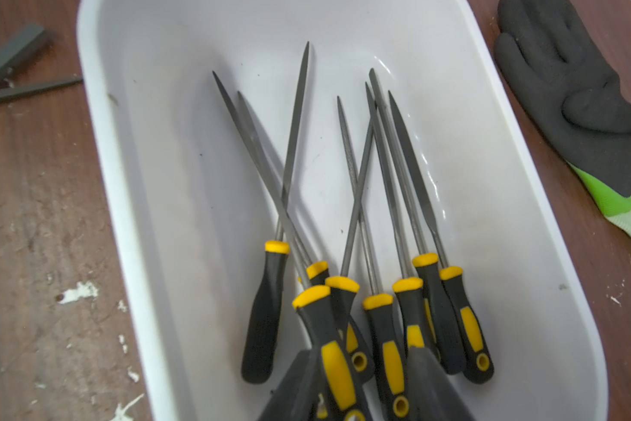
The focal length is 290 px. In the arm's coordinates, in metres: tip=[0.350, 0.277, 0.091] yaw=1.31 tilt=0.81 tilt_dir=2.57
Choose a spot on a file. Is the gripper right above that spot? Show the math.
File: at (335, 335)
Where the gripper would land: (328, 349)
Error right in the image ≈ 0.004 m
Error up in the image ≈ 0.005 m
Image right, in the arm's axes = (cos(yaw), sin(yaw)) = (cos(1.31), sin(1.31)) = (0.258, 0.966)
Image up, in the arm's axes = (-sin(yaw), cos(yaw)) = (-0.966, 0.258)
Move = error right × image right + error up × image up = 0.004 × (0.258, 0.966) + 0.005 × (-0.966, 0.258) = (-0.004, 0.005) m
Goal = tip + move = (0.350, 0.277) + (-0.004, 0.005) = (0.346, 0.282) m
Length of the move = √((-0.004)² + 0.005²) = 0.006 m
Lined up (within 0.02 m)? 0.006 < 0.02, so yes
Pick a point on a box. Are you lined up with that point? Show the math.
Box: at (119, 174)
Where the gripper would land: (328, 349)
Error right in the image ≈ -0.077 m
Error up in the image ≈ 0.055 m
Image right, in the arm's axes = (cos(yaw), sin(yaw)) = (cos(1.31), sin(1.31)) = (0.258, 0.966)
Image up, in the arm's axes = (-sin(yaw), cos(yaw)) = (-0.966, 0.258)
Move = error right × image right + error up × image up = -0.077 × (0.258, 0.966) + 0.055 × (-0.966, 0.258) = (-0.073, -0.060) m
Goal = tip + move = (0.350, 0.277) + (-0.073, -0.060) = (0.277, 0.217) m
Length of the move = √((-0.073)² + (-0.060)²) = 0.094 m
Lined up (within 0.02 m)? 0.094 ≥ 0.02, so no
